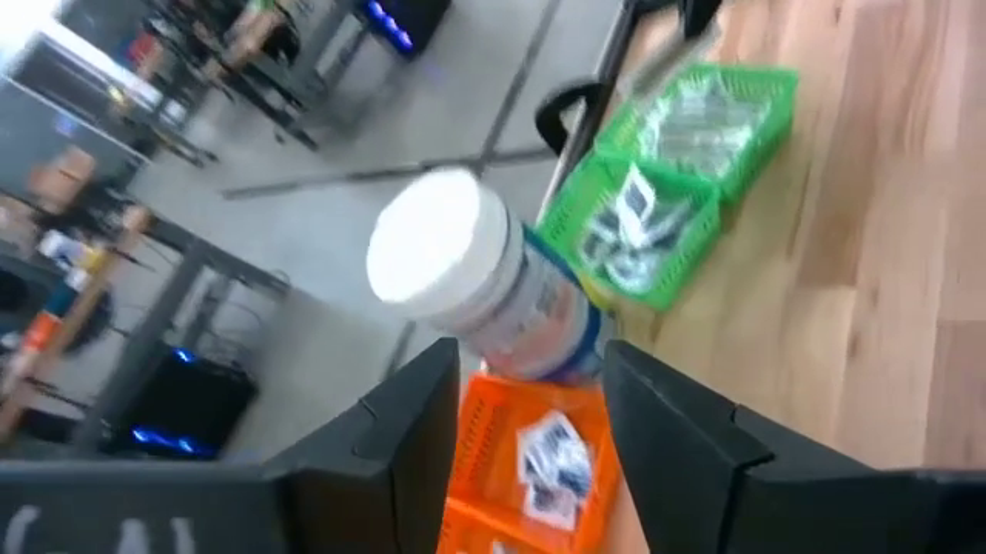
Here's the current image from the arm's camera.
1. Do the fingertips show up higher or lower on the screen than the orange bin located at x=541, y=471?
higher
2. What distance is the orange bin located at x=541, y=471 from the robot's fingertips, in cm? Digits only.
34.5
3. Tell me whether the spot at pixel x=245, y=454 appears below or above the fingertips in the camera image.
below
